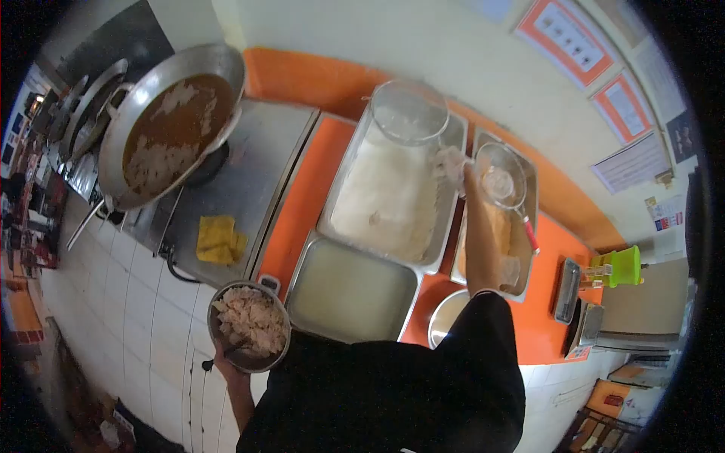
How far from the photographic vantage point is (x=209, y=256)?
0.61 metres

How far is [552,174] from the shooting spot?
64.6cm

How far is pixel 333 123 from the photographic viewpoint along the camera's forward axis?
0.75m

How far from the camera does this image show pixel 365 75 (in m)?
0.72

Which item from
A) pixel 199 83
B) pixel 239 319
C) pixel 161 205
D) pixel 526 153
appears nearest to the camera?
pixel 239 319

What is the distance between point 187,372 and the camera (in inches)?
46.67

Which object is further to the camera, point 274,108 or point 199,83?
point 274,108

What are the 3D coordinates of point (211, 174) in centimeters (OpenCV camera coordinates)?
(-46.1, -16.9, 66.6)

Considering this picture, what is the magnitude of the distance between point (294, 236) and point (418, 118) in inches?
20.75

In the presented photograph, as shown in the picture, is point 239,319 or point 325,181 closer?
point 239,319

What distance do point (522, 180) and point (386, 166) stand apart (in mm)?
491

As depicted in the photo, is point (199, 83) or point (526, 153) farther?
point (526, 153)

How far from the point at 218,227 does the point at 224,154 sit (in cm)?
25.4

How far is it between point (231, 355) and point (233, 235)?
37.7cm

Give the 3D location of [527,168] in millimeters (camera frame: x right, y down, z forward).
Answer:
(670, -213, 662)

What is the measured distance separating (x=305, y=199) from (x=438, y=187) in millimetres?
415

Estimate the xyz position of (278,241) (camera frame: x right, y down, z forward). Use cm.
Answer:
(-20.8, 4.7, 65.9)

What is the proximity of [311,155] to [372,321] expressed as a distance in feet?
1.79

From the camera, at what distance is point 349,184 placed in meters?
0.70

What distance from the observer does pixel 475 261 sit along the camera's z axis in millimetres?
386

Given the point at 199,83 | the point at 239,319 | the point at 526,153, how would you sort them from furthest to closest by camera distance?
1. the point at 526,153
2. the point at 199,83
3. the point at 239,319

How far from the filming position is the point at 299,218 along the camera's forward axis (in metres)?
0.68

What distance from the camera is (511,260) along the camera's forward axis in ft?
1.94
